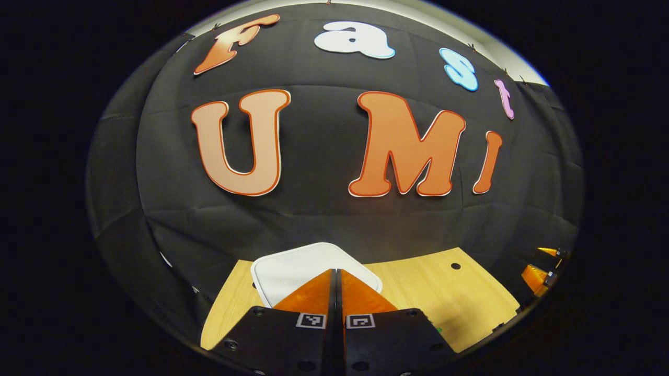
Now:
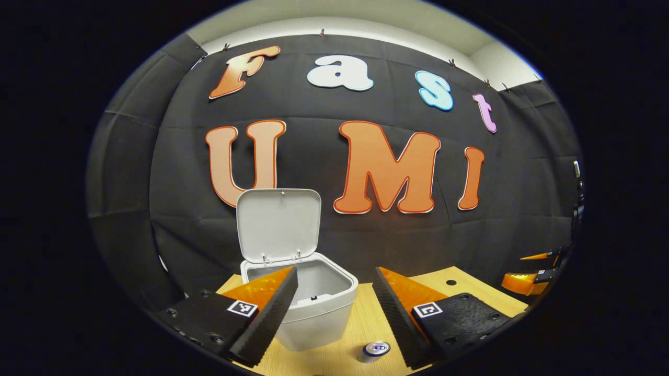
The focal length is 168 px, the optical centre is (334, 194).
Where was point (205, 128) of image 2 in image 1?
[191, 107]
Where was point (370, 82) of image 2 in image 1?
[391, 51]
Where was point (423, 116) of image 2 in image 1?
[448, 94]
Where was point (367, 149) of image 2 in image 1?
[390, 124]
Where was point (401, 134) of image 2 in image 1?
[426, 111]
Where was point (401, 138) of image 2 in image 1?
[426, 115]
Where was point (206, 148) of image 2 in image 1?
[192, 129]
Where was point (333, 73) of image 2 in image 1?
[347, 39]
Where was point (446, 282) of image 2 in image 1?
[451, 265]
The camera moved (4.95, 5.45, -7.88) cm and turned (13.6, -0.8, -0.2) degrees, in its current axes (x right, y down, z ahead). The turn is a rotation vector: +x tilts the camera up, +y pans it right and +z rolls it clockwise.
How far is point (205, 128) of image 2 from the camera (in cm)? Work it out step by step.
In image 1: (191, 107)
Lens distortion: too large to triangulate
Depth ≈ 48.0 cm
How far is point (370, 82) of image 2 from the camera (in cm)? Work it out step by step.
In image 1: (391, 51)
Lens distortion: too large to triangulate
Depth ≈ 48.6 cm
